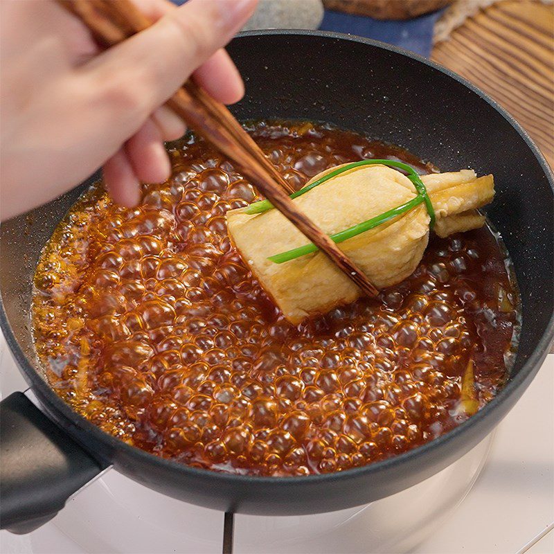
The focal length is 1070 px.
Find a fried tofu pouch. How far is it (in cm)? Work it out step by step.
Position in the image: (363, 248)
Edges: (251, 269), (492, 186)
Size in pixels = √((492 - 251)² + (269 - 186)²) = 255 px
Actual size ≈ 10.5 cm
Depth = focal length · actual size / size in pixels = 1070 · 10.5 / 255 = 44.1 cm
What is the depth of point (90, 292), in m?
0.459
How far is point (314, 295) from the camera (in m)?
0.436
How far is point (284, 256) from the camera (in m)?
0.428
